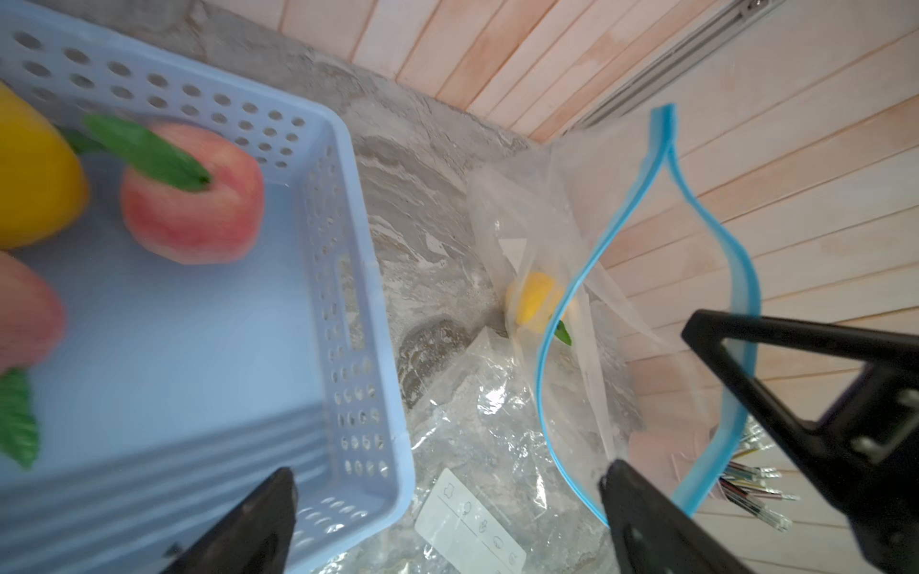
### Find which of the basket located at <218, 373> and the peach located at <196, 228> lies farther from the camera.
the basket

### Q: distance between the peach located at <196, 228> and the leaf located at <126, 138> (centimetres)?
roughly 4.7 centimetres

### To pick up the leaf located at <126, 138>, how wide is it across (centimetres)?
roughly 1.9 centimetres

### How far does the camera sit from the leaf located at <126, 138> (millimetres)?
roughly 157 millimetres

